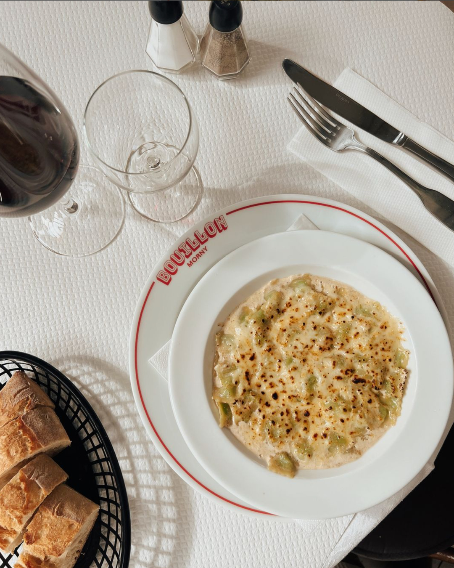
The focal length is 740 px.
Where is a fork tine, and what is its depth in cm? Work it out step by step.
Location: (310, 118)
Edges: (288, 95), (328, 139)
Apparent size = sqrt((328 - 288)^2 + (139 - 95)^2) = 59 px
Real size: about 4.7 cm
Distance = focal length * real size / apparent size = 740 * 4.7 / 59 = 58.9 cm
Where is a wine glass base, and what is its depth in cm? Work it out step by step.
Location: (84, 217)
Edges: (46, 247), (118, 188)
Apparent size = sqrt((118 - 46)^2 + (247 - 188)^2) = 93 px
Real size: about 7.7 cm
Distance = focal length * real size / apparent size = 740 * 7.7 / 93 = 61.3 cm
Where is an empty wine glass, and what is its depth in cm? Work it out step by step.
Location: (146, 143)
Edges: (117, 75), (178, 219)
Apparent size = sqrt((178 - 117)^2 + (219 - 75)^2) = 156 px
Real size: about 12.5 cm
Distance = focal length * real size / apparent size = 740 * 12.5 / 156 = 59.3 cm
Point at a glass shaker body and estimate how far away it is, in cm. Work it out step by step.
Location: (172, 45)
Edges: (169, 24), (177, 72)
Apparent size = sqrt((177 - 169)^2 + (72 - 24)^2) = 49 px
Real size: about 4.0 cm
Distance = focal length * real size / apparent size = 740 * 4.0 / 49 = 60.4 cm
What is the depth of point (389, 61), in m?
0.618
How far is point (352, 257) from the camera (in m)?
0.568
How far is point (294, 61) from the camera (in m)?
0.621
